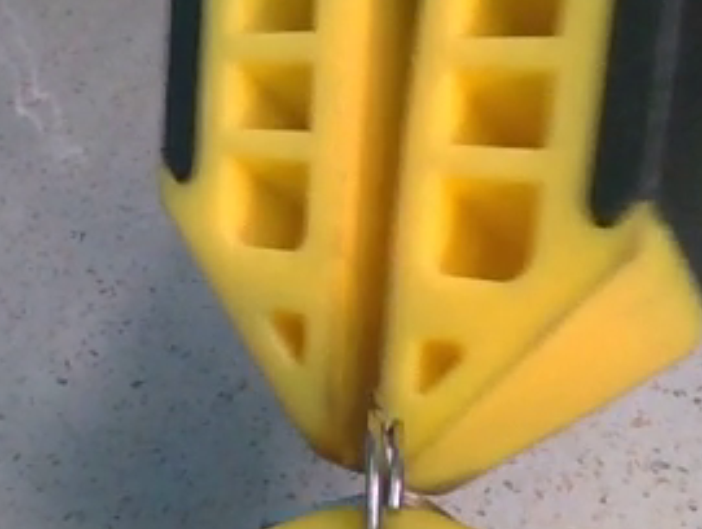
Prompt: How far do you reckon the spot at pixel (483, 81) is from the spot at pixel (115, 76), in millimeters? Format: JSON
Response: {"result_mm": 480}

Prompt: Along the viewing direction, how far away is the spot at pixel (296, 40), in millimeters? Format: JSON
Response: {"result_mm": 108}

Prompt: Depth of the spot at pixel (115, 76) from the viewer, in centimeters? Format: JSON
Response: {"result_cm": 55.0}

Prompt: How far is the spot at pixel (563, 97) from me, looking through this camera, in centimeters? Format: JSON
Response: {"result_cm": 9.3}

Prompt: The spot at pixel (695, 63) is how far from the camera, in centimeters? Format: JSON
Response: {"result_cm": 9.4}

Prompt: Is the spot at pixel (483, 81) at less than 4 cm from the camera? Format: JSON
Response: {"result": false}

